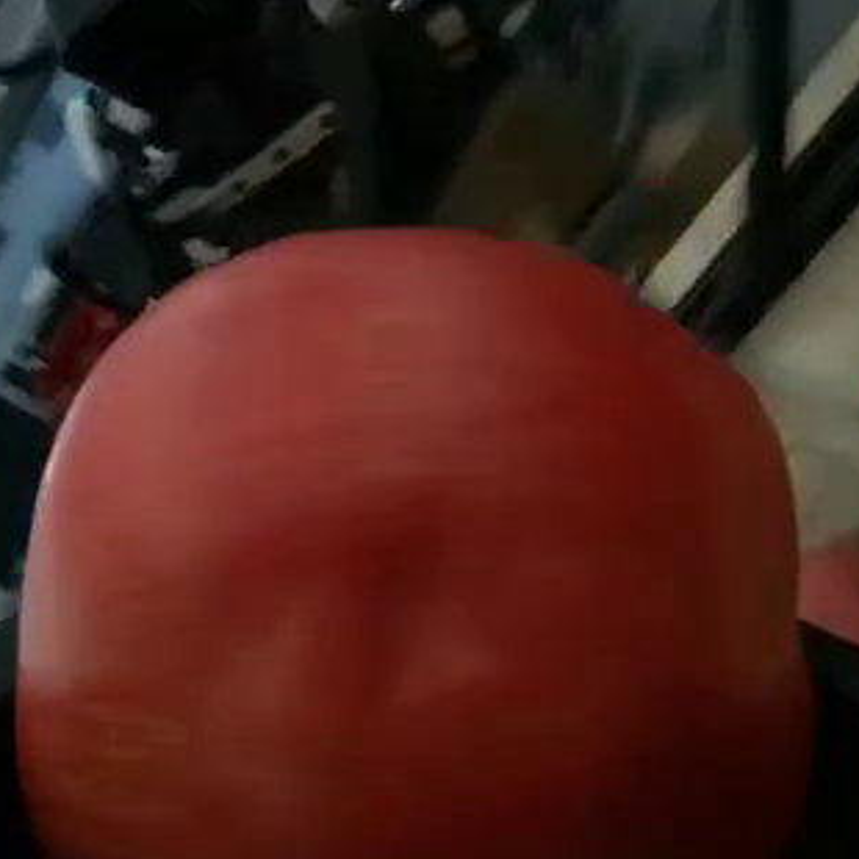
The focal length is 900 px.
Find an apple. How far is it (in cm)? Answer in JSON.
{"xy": [419, 577], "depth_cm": 6.3}
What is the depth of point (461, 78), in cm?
29.5
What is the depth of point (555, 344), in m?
0.066
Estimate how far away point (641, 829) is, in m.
0.062
